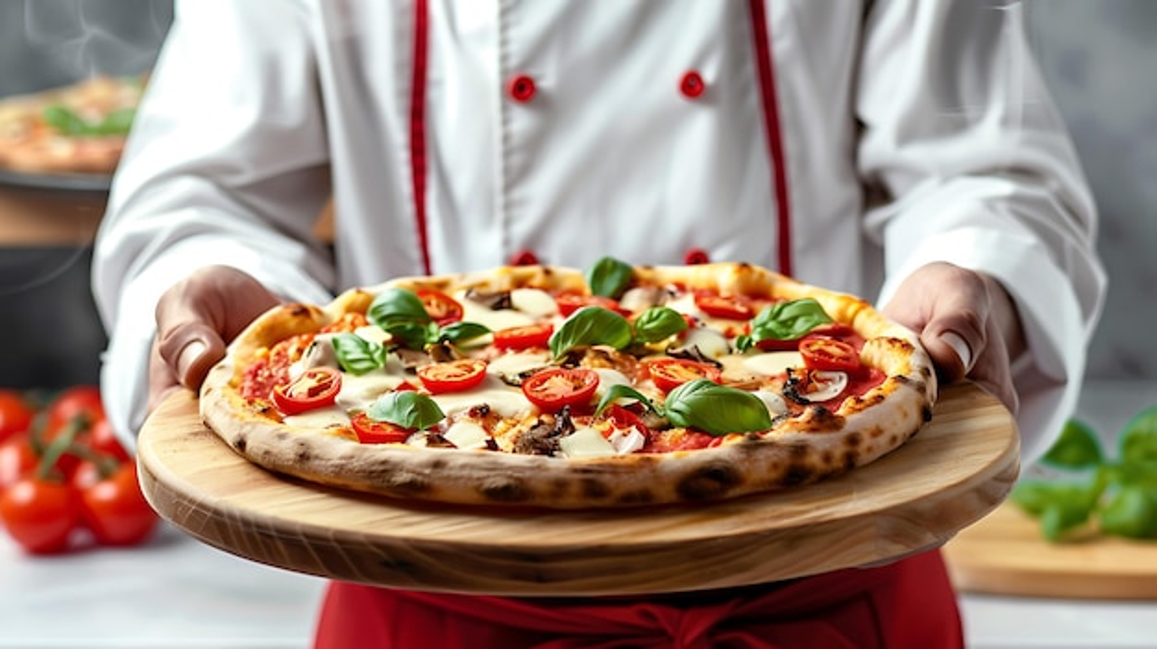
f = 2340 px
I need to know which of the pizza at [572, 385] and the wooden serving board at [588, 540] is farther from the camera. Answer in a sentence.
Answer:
That's the pizza.
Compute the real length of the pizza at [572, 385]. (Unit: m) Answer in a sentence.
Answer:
It measures roughly 0.305 m.
